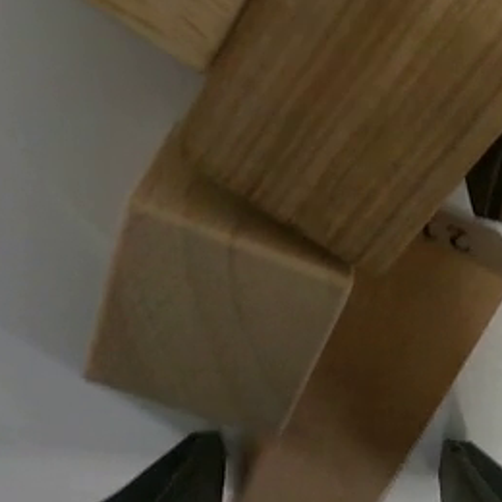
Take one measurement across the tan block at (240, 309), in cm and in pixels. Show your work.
Physical size ≈ 2.9 cm
Endpoints: (119, 249), (319, 349)
Size in the image = √((319 - 119)² + (349 - 249)²) = 224 px
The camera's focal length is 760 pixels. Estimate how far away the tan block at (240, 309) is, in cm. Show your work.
Depth = focal length × physical size / size in the image = 760 × 2.9 / 224 = 9.8 cm
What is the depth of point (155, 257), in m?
0.095
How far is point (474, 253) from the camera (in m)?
0.111
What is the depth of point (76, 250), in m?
0.125
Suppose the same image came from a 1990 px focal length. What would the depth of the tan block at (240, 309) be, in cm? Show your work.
Depth = focal length × physical size / size in the image = 1990 × 2.9 / 224 = 25.8 cm
